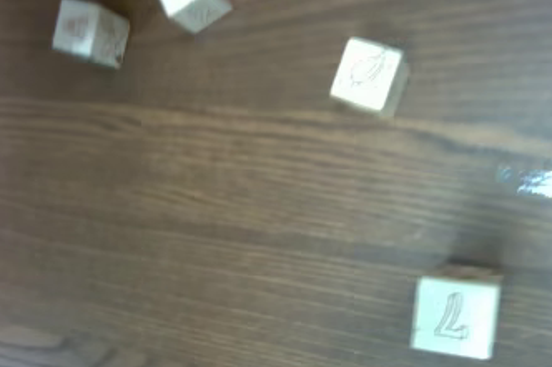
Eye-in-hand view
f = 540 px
A grasp on the cube at (x=371, y=80) requires a jaw opening of about 3.5 cm.
The depth of the cube at (x=371, y=80) is 27.6 cm.
